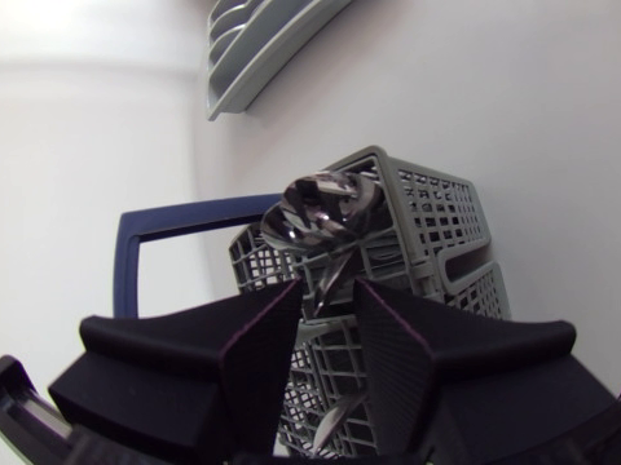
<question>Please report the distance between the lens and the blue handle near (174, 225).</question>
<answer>11.9 cm from the camera.</answer>
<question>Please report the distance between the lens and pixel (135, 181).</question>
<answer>55.8 cm from the camera.</answer>
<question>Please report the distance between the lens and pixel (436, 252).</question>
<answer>12.0 cm from the camera.</answer>
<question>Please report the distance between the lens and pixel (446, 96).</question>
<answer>19.5 cm from the camera.</answer>
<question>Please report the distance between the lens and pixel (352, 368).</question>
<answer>12.6 cm from the camera.</answer>
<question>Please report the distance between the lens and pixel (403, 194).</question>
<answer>10.9 cm from the camera.</answer>
